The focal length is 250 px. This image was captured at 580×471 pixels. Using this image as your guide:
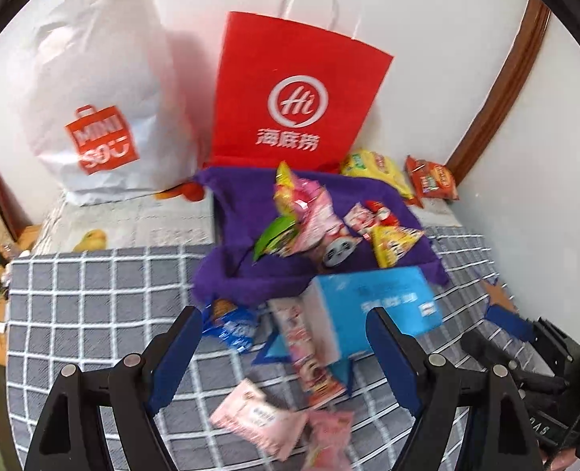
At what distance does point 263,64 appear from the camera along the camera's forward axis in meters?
0.256

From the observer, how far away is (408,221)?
0.398 metres

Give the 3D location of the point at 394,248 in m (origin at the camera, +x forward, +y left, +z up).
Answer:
(0.334, -0.151, -0.018)

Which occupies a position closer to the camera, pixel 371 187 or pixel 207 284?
pixel 207 284

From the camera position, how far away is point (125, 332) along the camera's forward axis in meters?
0.194

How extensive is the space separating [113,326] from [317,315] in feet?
0.700

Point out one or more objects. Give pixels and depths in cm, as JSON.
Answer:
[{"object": "grey checked cover", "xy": [89, 287], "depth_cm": 20.3}]

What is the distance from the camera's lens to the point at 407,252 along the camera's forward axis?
1.223 feet

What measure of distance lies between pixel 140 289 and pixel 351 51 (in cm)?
39.3

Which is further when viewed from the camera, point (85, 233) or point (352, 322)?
point (85, 233)

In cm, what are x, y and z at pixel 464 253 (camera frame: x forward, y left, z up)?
(44.2, -38.6, -3.6)

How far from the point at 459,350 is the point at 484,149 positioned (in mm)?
598

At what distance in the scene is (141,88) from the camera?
0.198 m

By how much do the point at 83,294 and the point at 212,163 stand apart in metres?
0.263

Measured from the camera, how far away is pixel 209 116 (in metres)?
0.379

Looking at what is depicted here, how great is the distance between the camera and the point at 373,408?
20.8cm

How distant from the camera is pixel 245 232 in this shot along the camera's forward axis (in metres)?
0.309
